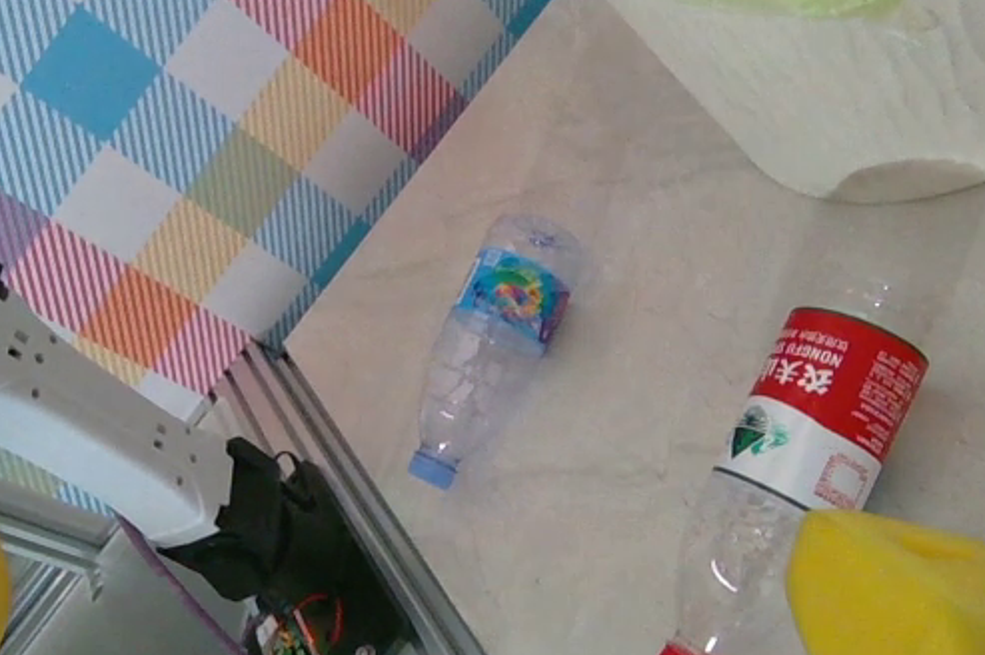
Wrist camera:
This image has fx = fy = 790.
Question: Does reaching the red-label bottle near (x=792, y=458) with the camera take a longer move than reaching the blue-label bottle near (x=496, y=338)?
Answer: no

Question: If a divider were set up midway between the blue-label bottle near (x=496, y=338) and the red-label bottle near (x=792, y=458), which compartment would the red-label bottle near (x=792, y=458) end up in, from the camera's view: left or right?
Answer: right

Question: If a box is put right beside the blue-label bottle near (x=496, y=338) on its left-hand side in the picture, is it horizontally closer to the red-label bottle near (x=792, y=458) than the blue-label bottle near (x=496, y=338) is?
Answer: no

Question: If the photo were a map with north at the top, would the red-label bottle near (x=792, y=458) be south of the blue-label bottle near (x=496, y=338)?
Answer: yes

Question: If you set aside whichever of the red-label bottle near (x=792, y=458) and the blue-label bottle near (x=496, y=338) is farther from the camera, is the blue-label bottle near (x=496, y=338) what remains?
Answer: no

